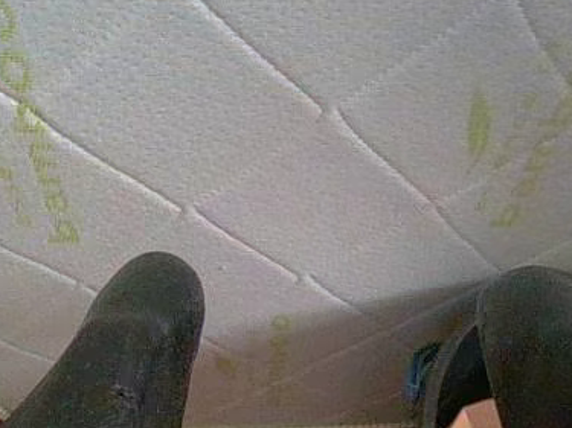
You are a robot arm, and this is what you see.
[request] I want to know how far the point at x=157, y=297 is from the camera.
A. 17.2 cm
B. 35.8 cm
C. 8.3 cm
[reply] C. 8.3 cm
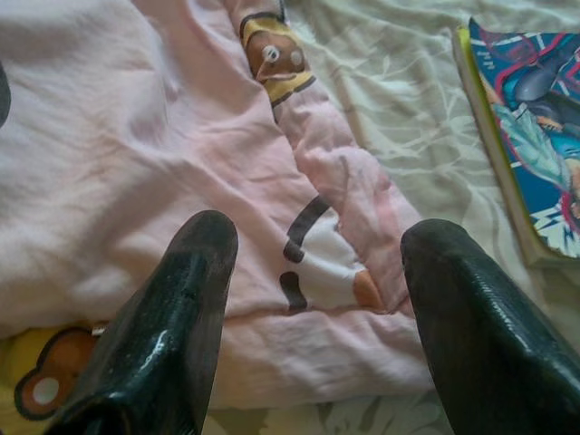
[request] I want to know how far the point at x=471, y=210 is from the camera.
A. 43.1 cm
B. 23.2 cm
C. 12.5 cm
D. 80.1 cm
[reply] B. 23.2 cm
